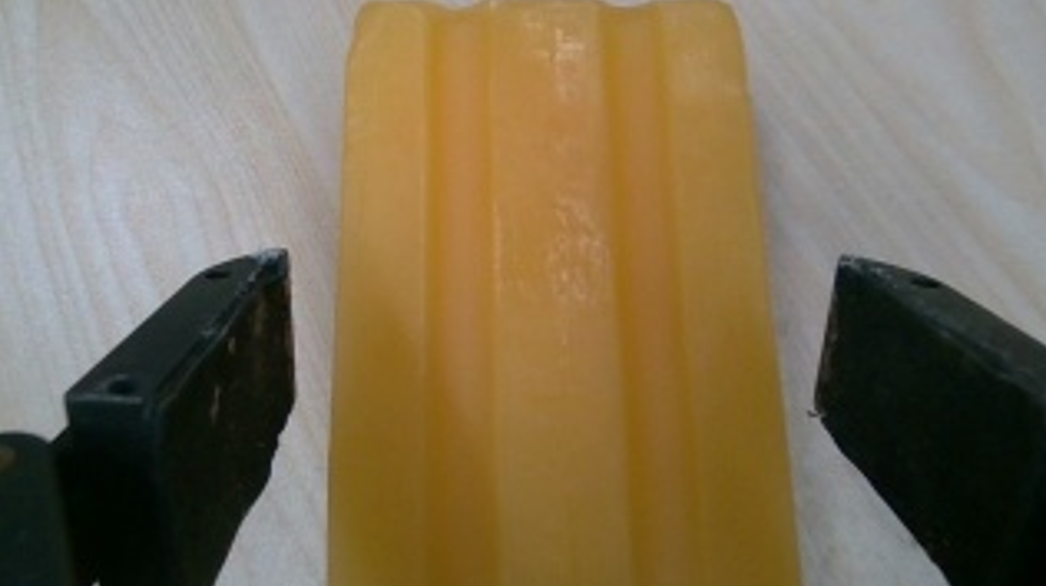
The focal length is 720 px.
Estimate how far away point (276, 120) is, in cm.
15.8
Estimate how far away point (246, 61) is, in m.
0.162
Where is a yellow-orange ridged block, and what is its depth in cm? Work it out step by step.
Position in the image: (561, 498)
Edge pixels: (339, 317), (769, 317)
Apparent size = 769 − 339 = 430 px
Real size ≈ 7.0 cm
Depth = focal length × real size ÷ apparent size = 720 × 7.0 ÷ 430 = 11.7 cm
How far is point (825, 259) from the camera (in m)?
0.149
